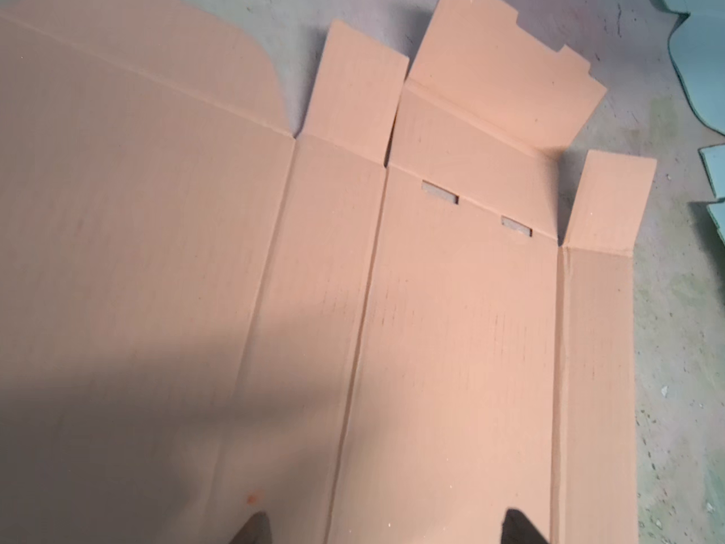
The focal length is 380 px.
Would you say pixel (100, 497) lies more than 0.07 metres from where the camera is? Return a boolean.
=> True
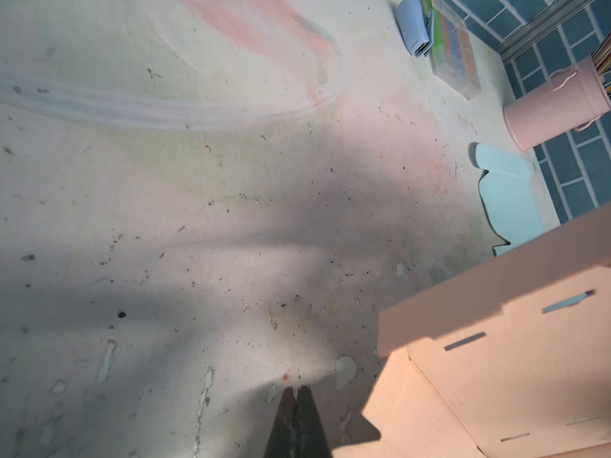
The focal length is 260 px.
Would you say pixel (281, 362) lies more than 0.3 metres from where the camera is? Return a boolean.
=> False
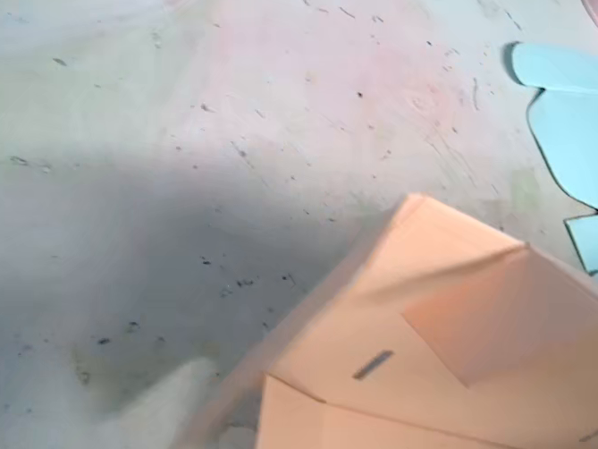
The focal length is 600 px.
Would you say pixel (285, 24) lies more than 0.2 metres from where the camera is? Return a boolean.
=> True
